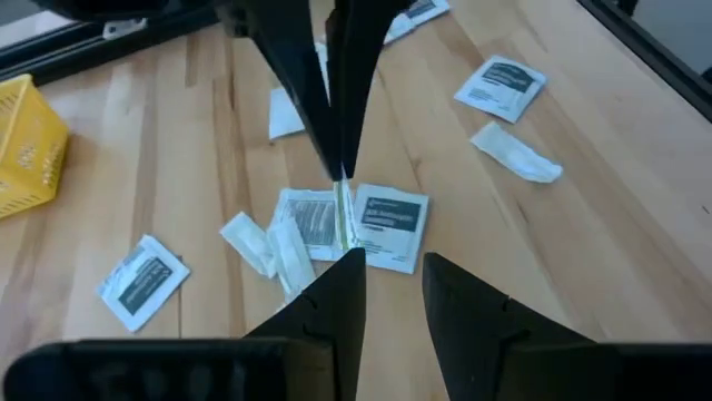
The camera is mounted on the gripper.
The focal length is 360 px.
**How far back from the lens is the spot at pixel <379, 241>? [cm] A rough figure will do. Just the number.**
23

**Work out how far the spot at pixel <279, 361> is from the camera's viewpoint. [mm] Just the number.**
36

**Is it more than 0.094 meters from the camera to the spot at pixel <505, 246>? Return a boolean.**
true

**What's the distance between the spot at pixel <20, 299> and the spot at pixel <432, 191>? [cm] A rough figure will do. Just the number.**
31

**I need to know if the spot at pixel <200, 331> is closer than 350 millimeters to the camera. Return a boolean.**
true

